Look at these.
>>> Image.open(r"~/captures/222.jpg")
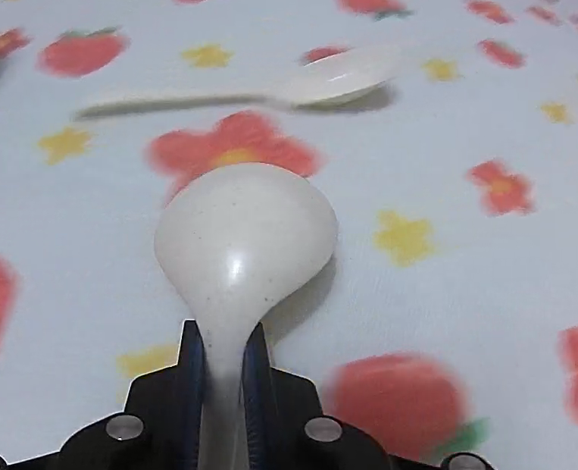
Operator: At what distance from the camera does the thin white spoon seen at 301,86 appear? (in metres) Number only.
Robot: 0.217
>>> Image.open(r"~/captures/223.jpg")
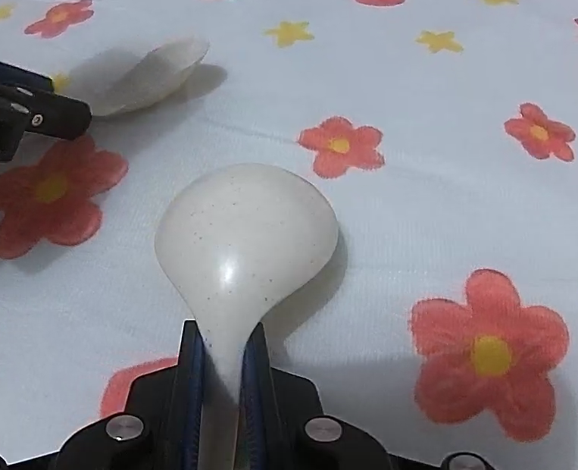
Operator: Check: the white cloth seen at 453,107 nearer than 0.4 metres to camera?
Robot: yep
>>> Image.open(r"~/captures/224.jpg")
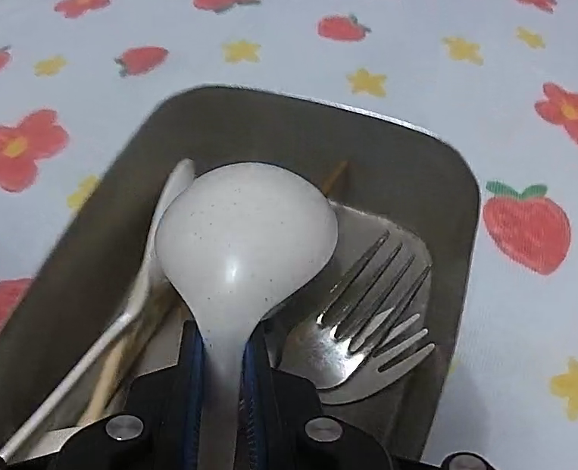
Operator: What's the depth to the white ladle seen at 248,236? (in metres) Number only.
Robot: 0.124
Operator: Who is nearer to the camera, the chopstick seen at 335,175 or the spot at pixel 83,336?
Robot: spot at pixel 83,336
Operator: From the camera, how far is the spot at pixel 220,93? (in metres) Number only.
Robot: 0.176
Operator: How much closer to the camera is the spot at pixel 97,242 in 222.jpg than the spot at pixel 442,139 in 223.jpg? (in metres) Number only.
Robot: 0.028
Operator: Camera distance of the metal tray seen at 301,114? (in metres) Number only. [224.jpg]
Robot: 0.175
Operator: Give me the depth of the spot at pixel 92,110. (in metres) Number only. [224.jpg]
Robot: 0.251
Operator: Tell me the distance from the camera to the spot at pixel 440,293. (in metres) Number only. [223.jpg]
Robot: 0.146
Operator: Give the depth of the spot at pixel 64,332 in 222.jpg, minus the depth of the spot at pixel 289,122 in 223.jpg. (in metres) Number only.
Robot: -0.059
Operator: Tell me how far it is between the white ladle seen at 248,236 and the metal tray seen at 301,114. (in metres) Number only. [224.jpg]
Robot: 0.070
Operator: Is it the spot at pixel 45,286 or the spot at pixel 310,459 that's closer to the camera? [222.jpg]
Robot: spot at pixel 310,459
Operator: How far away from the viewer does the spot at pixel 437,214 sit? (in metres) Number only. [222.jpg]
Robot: 0.187
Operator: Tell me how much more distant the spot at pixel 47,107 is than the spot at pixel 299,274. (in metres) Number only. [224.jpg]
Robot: 0.129
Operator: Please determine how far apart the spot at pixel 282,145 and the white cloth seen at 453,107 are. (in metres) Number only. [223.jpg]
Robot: 0.081
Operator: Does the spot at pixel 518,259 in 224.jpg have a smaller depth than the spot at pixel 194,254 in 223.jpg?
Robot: nope
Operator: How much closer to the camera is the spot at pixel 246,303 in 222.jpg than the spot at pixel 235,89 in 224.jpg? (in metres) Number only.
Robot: 0.056
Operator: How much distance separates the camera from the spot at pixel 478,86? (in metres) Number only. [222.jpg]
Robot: 0.255
